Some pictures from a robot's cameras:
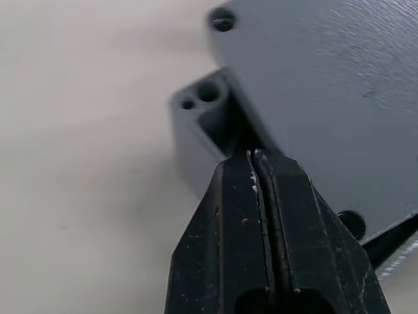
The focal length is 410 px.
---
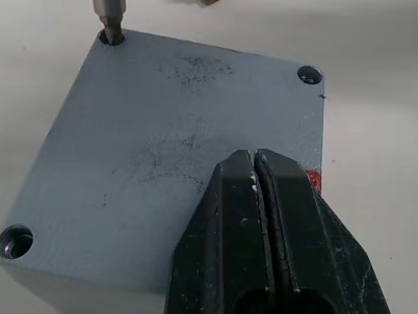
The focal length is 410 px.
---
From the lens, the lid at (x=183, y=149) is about 10.3 centimetres away.
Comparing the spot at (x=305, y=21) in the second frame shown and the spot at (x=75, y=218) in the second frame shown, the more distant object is the spot at (x=305, y=21) in the second frame shown.
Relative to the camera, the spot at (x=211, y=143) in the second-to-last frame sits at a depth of 10.4 centimetres.
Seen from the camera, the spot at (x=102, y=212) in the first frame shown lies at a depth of 13.8 centimetres.
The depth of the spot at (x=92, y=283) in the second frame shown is 8.6 centimetres.
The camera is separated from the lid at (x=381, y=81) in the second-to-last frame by 9.8 centimetres.
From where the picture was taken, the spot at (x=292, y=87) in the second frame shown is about 11.3 centimetres away.
